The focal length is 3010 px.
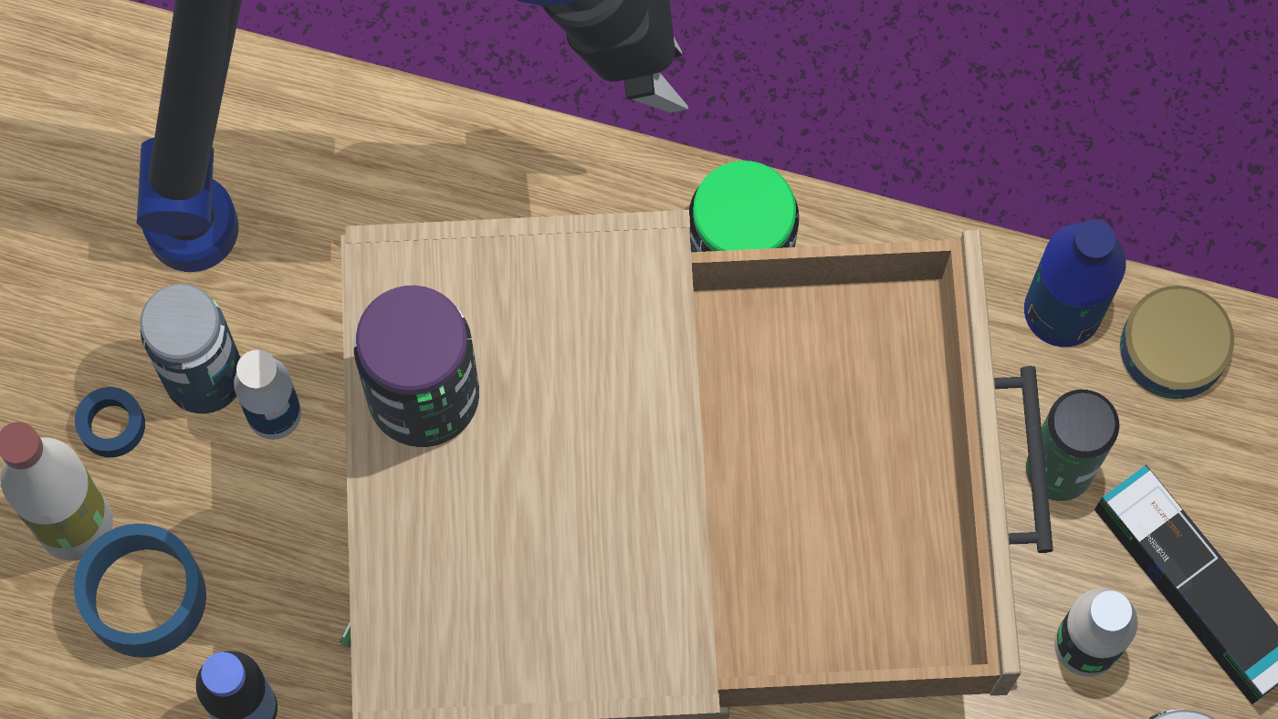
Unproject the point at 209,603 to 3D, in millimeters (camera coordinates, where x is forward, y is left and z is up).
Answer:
(2313, 330, -188)

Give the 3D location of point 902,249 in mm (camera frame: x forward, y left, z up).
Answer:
(2120, -186, 77)

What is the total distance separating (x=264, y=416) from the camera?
7.514 feet

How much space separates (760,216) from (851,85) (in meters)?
1.031

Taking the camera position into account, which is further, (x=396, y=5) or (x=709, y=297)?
(x=396, y=5)

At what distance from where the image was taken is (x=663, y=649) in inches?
78.91

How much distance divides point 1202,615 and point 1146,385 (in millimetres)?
193

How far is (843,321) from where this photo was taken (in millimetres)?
2169

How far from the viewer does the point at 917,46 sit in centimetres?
332.1

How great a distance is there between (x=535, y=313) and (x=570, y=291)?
0.029 meters

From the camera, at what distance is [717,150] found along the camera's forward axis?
10.773ft

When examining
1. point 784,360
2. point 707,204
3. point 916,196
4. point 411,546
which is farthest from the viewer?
point 916,196

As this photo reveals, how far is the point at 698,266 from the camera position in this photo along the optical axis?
2.125 m

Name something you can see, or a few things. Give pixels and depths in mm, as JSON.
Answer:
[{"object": "bottle", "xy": [267, 395], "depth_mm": 2261}]

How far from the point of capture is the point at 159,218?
2.289m

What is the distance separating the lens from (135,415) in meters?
2.338

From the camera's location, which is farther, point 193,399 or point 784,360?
point 193,399

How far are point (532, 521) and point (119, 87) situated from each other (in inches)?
24.89
